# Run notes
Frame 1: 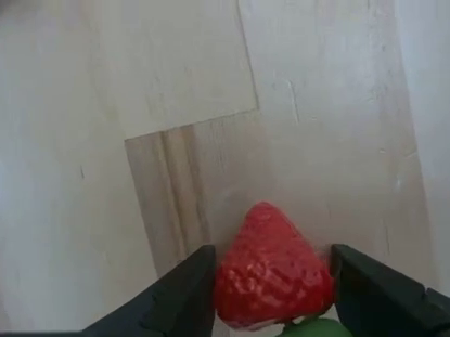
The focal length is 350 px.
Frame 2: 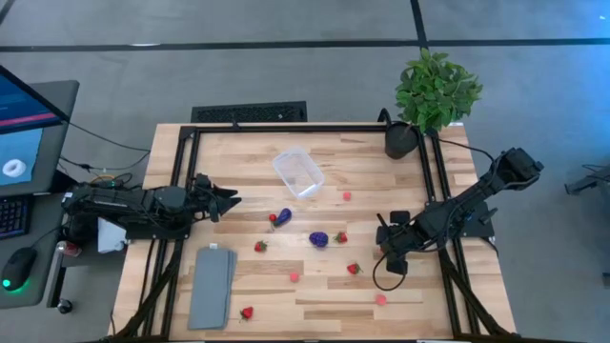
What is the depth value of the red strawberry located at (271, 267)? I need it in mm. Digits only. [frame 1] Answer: 90
